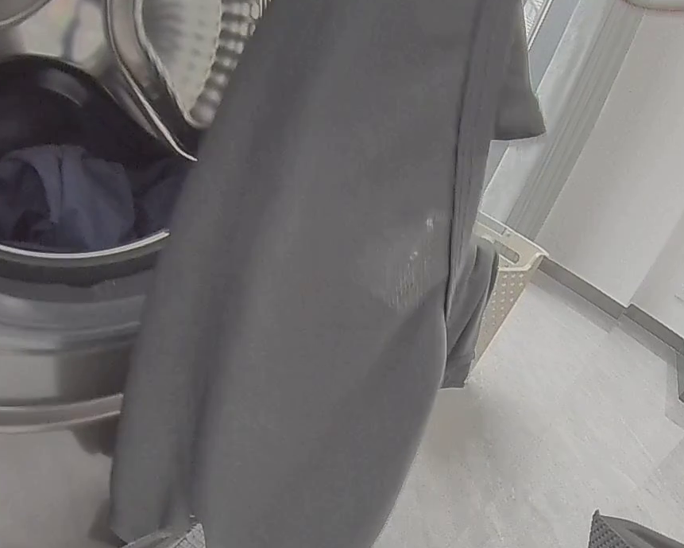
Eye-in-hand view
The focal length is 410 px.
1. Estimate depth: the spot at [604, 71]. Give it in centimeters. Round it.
177
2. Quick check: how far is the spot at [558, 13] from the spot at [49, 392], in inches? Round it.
87
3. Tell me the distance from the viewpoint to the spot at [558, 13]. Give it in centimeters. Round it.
159
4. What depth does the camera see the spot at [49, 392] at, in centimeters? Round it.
23
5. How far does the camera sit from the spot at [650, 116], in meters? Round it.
1.83
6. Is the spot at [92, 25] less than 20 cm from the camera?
no
